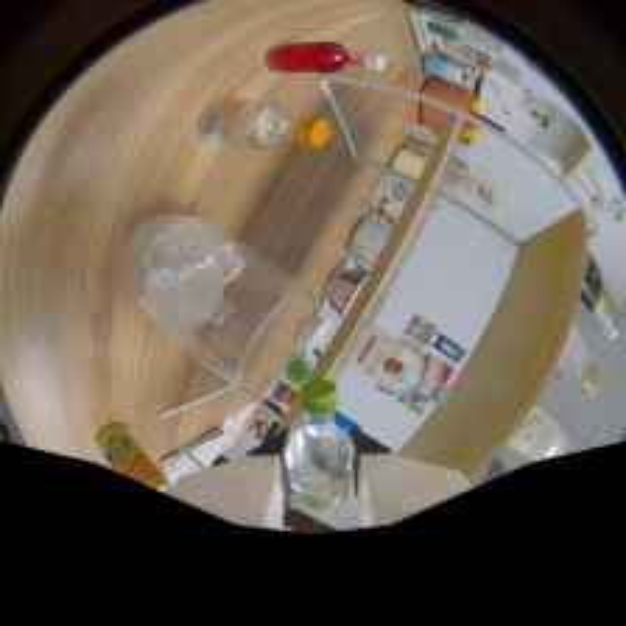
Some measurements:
pixel (375, 138) distance to camera: 37.5 centimetres
farther of pixel (456, 283) and pixel (261, 496): Pixel (456, 283)
depth difference (pixel (364, 420) farther than pixel (470, 236)): 37.3 centimetres
real distance pixel (456, 283) to pixel (375, 138): 170.2 centimetres
